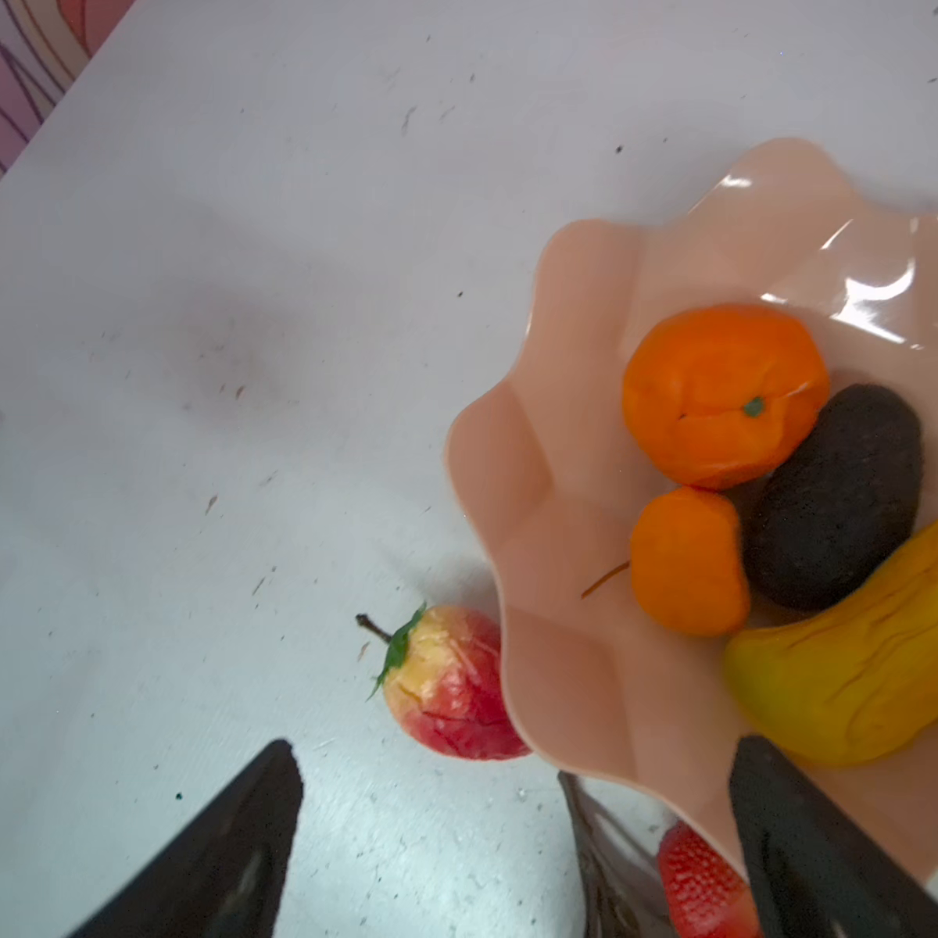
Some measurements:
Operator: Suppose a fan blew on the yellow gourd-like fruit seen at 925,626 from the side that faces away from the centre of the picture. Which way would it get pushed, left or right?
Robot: left
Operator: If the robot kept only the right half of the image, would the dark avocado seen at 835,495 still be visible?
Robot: yes
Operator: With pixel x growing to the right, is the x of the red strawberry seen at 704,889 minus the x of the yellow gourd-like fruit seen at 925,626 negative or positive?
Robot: negative
